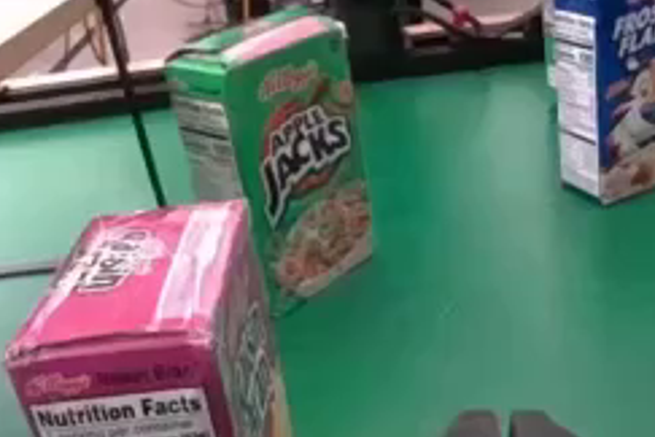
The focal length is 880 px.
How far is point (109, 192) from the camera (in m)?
0.573
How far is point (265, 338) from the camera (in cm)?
23.5
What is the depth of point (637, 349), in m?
0.362
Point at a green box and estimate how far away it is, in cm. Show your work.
Pixel: (262, 87)
Edges: (247, 26), (314, 293)
Span in the image = √((314 − 247)² + (293 − 26)²) = 275 px
Real span ≈ 12.8 cm
Depth = focal length × real span ÷ span in the image = 880 × 12.8 ÷ 275 = 41.0 cm
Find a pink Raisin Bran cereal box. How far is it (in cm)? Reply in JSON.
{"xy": [141, 352], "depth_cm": 17.5}
